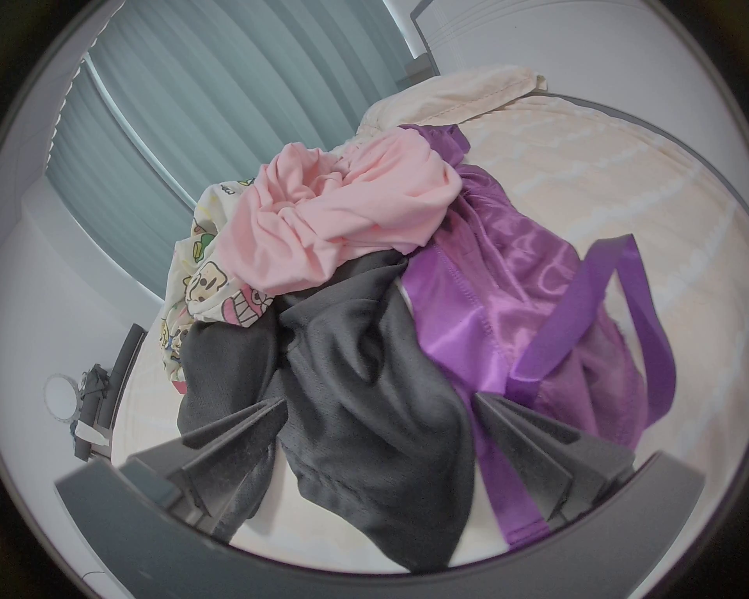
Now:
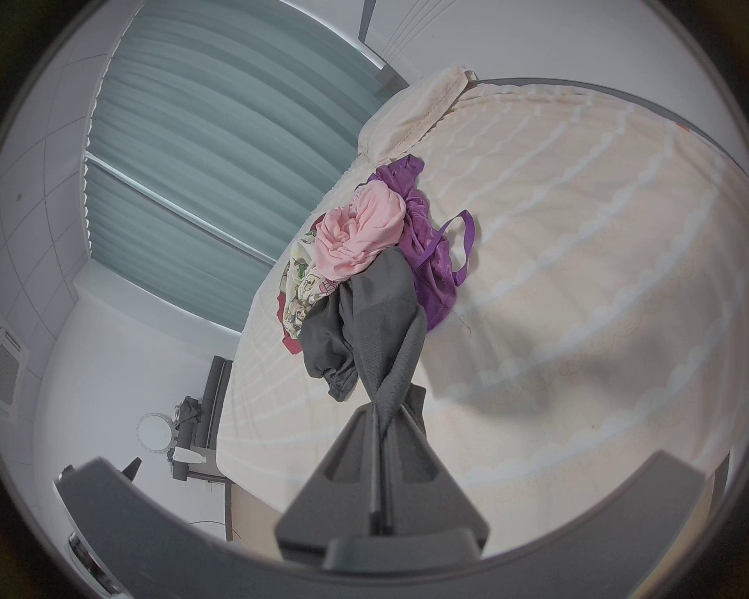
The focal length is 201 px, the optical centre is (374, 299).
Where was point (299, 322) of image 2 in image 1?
[175, 352]
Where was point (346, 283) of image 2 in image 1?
[285, 312]
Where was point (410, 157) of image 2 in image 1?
[454, 128]
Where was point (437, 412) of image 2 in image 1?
out of view
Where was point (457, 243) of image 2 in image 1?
[608, 303]
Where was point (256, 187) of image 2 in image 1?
[227, 138]
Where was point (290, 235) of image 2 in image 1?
hidden
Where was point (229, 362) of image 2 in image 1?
[148, 334]
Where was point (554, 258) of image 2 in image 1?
out of view
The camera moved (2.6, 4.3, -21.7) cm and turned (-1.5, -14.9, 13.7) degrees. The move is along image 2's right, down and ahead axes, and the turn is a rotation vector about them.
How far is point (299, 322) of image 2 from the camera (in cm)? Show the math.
Match in image 1: (175, 352)
Lens distortion: too large to triangulate
Depth ≈ 40.8 cm
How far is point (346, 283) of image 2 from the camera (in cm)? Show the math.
Match in image 1: (285, 312)
Lens distortion: small
Without the rotation = (285, 312) rotated by (1.5, 14.9, -13.7) degrees = (346, 319)
Parallax in y = 319 − 283 = 36 px
Pixels from centre = 319 − 299 = 20 px
Depth = (focal length × move down − pixels from centre × move ahead) ÷ parallax = (201 × 4.3 − 20 × (-21.7)) ÷ 36 = (864.3 − (-434)) ÷ 36 = 1298.3 ÷ 36 = 36.1 cm
